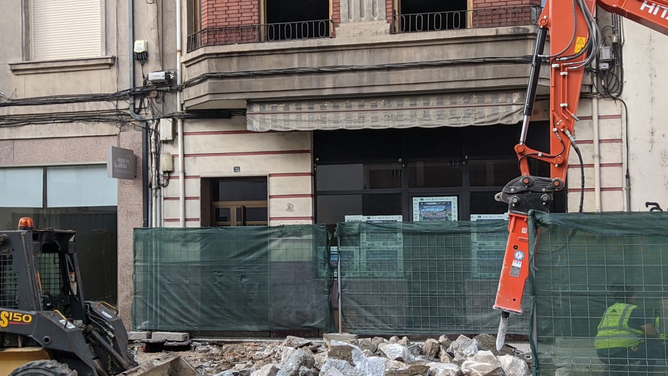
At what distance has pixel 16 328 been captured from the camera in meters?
6.77

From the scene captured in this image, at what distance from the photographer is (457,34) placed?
12274 millimetres

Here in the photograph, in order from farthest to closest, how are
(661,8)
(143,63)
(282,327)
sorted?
1. (143,63)
2. (282,327)
3. (661,8)

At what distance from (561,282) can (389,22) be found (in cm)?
771

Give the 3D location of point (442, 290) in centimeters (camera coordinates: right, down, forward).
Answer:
(159, 150, 1124)

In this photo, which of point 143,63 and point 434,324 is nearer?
point 434,324

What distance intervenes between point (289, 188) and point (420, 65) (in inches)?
126

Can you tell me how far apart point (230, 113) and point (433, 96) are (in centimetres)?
373

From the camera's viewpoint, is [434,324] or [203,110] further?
[203,110]

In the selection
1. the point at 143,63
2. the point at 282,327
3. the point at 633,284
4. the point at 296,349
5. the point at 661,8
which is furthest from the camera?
the point at 143,63

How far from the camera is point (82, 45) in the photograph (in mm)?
14774

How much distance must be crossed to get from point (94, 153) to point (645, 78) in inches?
387

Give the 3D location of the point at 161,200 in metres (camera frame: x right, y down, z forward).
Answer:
(-3.19, 0.23, 14.24)

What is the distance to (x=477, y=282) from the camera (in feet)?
36.6

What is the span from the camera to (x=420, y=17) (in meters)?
13.0

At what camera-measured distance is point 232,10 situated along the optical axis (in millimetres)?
13327

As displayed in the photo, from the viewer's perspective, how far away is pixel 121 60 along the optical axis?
1442cm

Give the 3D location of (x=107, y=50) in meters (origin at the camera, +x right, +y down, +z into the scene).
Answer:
(-4.24, -2.58, 14.49)

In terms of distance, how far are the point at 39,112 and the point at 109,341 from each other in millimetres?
8147

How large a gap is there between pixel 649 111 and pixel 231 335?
7717 millimetres

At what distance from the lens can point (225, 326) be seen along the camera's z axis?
12.2 meters

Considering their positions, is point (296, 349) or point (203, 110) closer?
point (296, 349)

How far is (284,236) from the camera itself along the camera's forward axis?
39.8 ft
